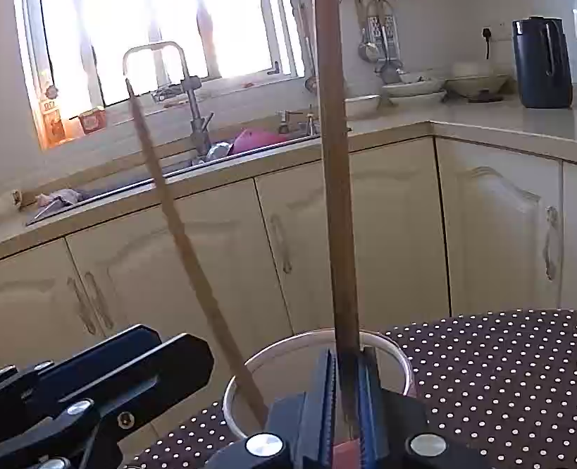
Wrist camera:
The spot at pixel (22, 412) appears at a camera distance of 0.126 meters.
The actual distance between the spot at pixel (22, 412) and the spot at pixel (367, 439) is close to 0.125 meters.
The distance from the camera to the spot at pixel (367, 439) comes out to 0.080 meters.
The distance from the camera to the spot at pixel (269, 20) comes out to 1.419 meters.
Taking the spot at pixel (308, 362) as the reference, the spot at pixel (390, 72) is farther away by 1.259 meters.
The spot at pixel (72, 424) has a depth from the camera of 0.087 meters.
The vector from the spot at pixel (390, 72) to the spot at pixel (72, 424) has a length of 1.567 meters.
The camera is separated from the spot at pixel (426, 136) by 0.963 meters.
